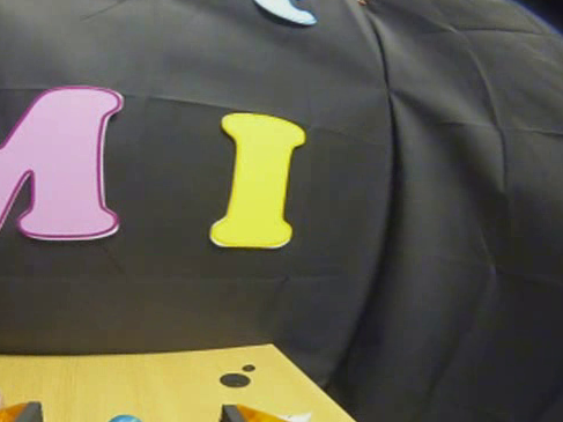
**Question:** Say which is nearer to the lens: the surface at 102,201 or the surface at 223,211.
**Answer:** surface at 102,201

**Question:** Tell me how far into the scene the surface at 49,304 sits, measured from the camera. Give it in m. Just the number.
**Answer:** 0.447

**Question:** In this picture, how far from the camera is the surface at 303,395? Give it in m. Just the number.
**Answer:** 0.535

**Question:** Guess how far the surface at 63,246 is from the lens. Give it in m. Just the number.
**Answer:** 0.444

